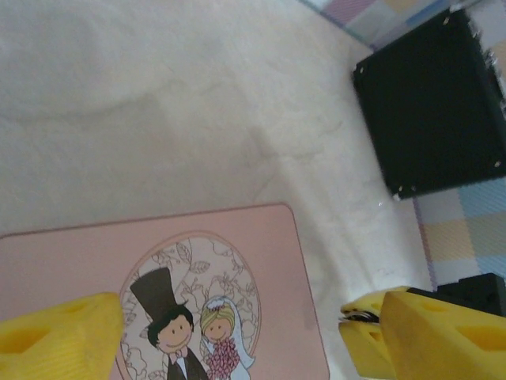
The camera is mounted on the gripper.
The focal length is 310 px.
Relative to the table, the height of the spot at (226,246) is 9 centimeters.
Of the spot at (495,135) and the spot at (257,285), the spot at (495,135) is higher.
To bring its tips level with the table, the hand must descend 21 centimeters.
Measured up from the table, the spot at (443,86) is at 16 centimeters.
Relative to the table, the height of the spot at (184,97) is 0 centimeters.
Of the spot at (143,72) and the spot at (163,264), the spot at (143,72) is lower.
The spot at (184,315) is 8 centimeters above the table.
